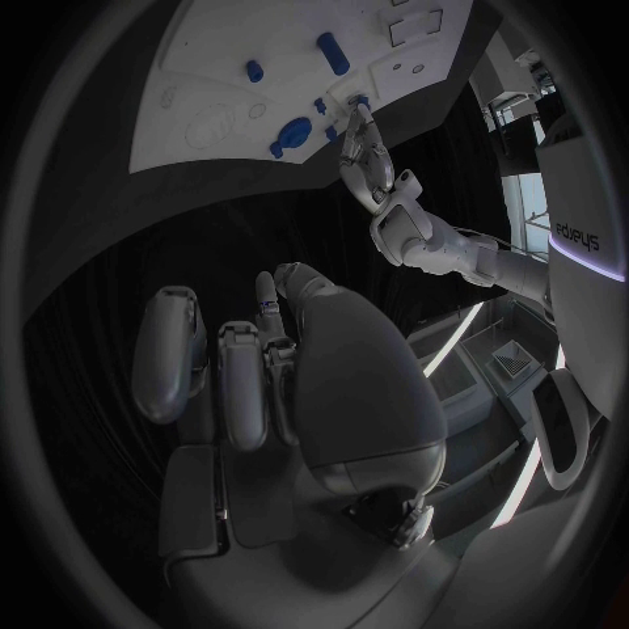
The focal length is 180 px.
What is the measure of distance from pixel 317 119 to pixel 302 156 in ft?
0.363

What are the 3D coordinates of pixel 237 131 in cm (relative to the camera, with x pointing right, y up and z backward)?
(-9.3, 18.9, -17.1)

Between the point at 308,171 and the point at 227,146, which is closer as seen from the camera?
the point at 227,146

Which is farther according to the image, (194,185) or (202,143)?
(194,185)

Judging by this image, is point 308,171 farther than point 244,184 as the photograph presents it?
Yes

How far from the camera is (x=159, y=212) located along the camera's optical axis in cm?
20.4

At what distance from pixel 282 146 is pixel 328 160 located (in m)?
0.258

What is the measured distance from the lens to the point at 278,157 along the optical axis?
25.1 cm

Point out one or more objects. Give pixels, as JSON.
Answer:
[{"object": "board", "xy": [223, 53]}]

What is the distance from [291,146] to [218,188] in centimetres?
14.4

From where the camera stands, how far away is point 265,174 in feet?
1.095

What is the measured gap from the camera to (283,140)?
223 mm

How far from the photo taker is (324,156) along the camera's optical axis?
39.4 cm

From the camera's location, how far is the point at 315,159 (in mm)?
387

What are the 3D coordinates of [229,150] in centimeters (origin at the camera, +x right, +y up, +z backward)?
(-11.3, 18.6, -19.4)

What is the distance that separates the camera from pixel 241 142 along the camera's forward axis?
7.60 inches

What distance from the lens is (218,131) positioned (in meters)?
0.151

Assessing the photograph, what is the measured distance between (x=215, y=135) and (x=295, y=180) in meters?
0.338
